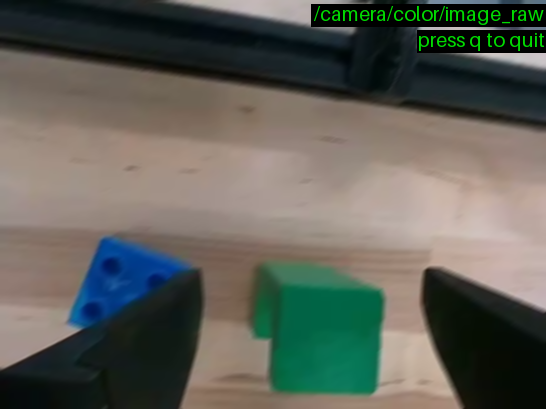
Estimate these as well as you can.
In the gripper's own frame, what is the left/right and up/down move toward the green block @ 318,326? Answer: 0.000 m to the right, 0.012 m down
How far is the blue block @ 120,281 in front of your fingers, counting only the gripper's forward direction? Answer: about 0.029 m
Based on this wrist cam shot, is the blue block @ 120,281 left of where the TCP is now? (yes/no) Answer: yes
